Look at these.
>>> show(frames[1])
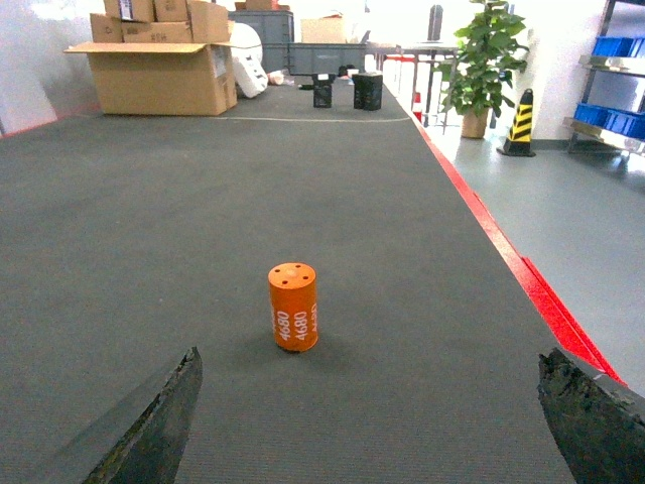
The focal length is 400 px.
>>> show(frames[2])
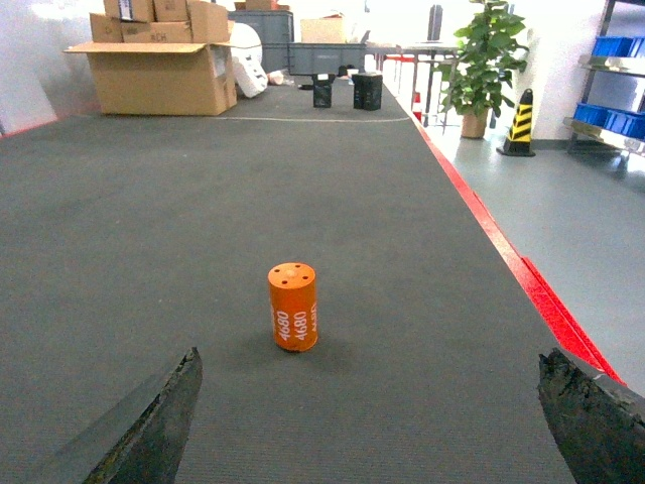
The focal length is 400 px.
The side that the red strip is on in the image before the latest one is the right.
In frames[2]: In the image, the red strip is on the right.
